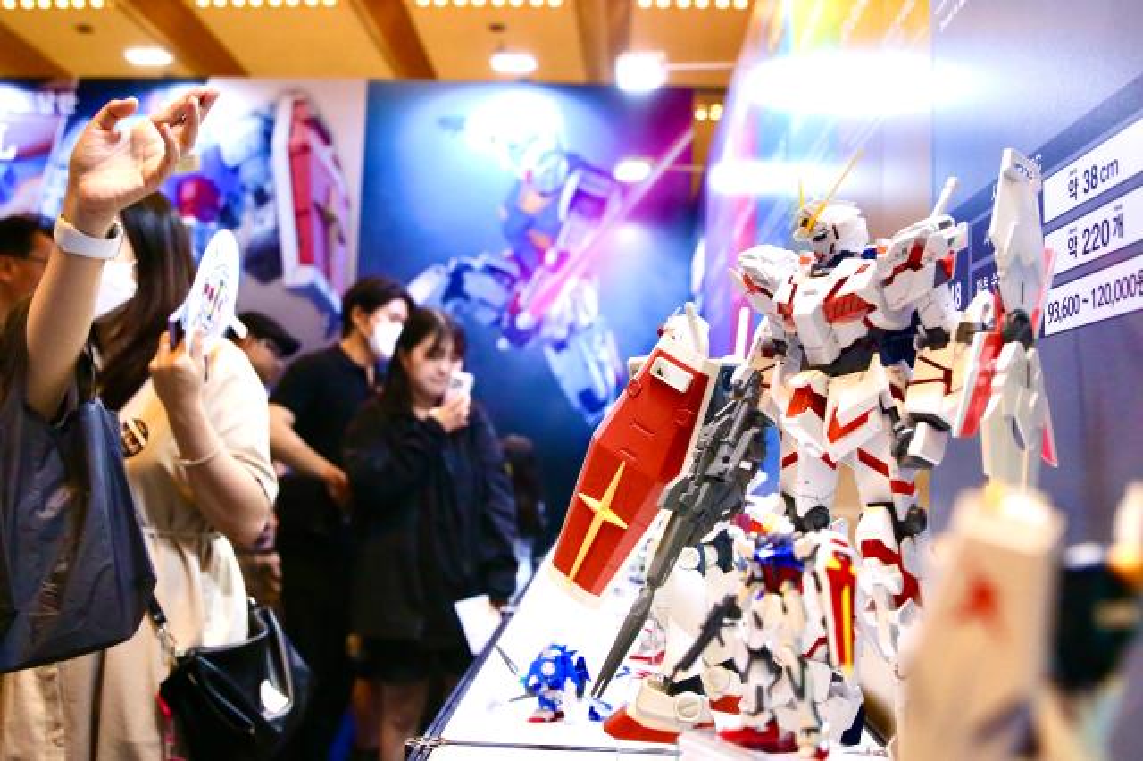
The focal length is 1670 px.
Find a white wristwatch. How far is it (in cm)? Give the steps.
Location: (86, 242)
Edges: (52, 234), (118, 247)
Size in the image = √((118 − 52)² + (247 − 234)²) = 67 px
True size ≈ 6.5 cm
Depth = focal length × true size / size in the image = 1670 × 6.5 / 67 = 162.0 cm
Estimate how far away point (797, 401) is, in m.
1.529
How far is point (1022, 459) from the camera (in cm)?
131.2
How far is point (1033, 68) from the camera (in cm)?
158.0
